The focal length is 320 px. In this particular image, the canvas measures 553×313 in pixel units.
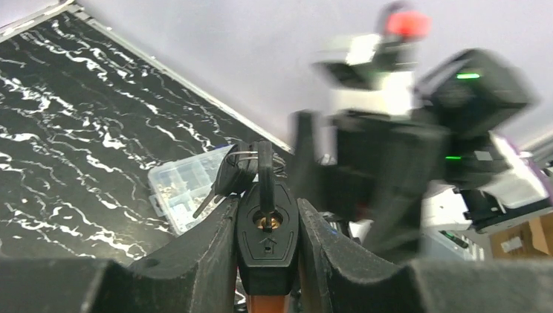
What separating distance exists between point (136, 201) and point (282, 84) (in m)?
0.407

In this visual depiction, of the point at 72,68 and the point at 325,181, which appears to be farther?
the point at 72,68

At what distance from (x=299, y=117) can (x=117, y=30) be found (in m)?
0.730

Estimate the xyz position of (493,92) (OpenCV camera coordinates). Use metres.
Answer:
(0.158, -0.047, 0.236)

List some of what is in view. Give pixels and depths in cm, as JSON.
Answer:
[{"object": "padlock", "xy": [265, 244], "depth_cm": 11.5}, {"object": "key", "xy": [264, 173], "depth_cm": 11.3}]

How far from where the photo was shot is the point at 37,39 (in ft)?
2.177

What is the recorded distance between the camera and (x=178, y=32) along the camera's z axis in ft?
2.472

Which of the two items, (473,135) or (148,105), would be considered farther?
(148,105)

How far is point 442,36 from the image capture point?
580 mm

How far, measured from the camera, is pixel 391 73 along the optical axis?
22.9 centimetres

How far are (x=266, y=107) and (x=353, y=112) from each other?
57.7 centimetres

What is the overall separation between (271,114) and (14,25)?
578mm

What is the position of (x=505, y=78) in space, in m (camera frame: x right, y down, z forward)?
(0.170, -0.058, 0.240)

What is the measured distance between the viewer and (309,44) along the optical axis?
66.9 cm

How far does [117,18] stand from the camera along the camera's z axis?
30.94 inches

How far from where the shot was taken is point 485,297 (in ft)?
0.103

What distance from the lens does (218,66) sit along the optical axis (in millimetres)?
780
